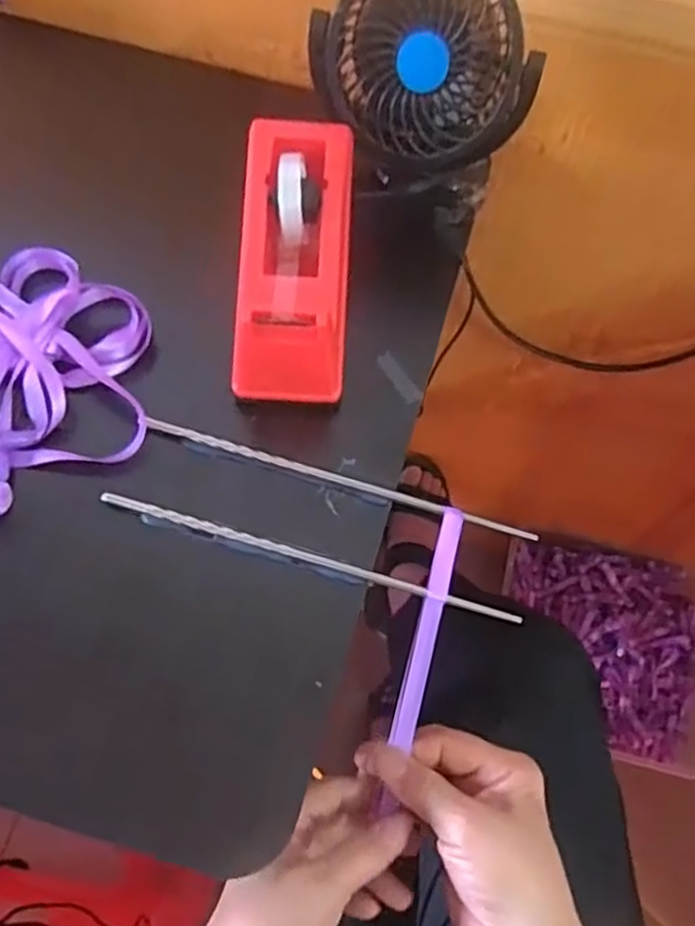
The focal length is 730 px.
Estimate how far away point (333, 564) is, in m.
0.373
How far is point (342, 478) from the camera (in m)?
0.390
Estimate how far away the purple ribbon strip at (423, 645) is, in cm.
38.3
